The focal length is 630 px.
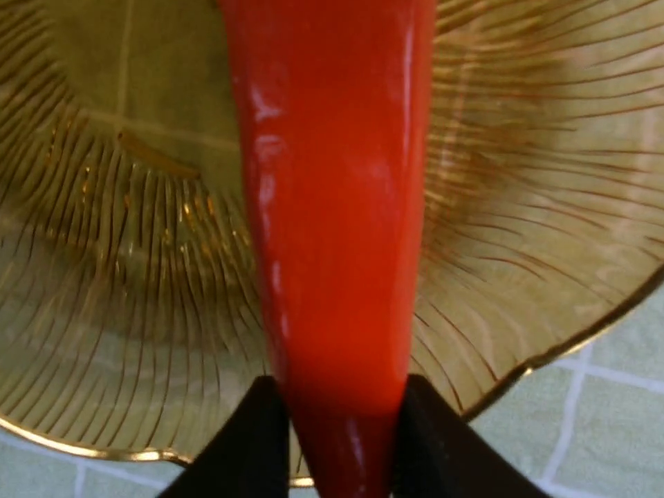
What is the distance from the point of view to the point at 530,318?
0.475 ft

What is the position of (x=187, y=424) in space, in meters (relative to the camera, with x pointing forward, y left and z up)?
(0.167, 0.039, -0.047)

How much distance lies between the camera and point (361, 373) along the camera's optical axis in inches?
3.88

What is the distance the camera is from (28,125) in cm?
18.7

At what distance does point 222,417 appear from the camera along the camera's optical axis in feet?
0.548

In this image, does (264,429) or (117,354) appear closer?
(264,429)

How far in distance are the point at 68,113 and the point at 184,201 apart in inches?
1.72

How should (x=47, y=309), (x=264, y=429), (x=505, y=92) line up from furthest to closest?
(x=47, y=309) → (x=505, y=92) → (x=264, y=429)

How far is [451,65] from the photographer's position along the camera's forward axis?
0.543ft

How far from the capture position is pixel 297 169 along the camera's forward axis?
95 millimetres

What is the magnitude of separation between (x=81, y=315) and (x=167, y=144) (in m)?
0.056

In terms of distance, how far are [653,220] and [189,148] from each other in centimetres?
12.2

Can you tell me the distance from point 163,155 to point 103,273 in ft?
0.131

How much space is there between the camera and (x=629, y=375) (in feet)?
0.573

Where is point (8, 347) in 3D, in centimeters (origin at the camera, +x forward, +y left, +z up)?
(17.4, 9.0, -2.8)

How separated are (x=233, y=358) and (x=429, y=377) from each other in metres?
0.058

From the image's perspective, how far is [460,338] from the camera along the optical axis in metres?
0.151

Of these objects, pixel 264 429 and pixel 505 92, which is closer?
pixel 264 429

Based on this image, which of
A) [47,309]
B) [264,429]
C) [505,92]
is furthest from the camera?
[47,309]

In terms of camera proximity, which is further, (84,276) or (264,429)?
(84,276)

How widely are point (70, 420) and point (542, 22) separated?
16.0 centimetres

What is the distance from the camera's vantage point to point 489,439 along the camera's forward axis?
0.605ft

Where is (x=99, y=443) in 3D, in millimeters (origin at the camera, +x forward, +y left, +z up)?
(164, 62, -52)
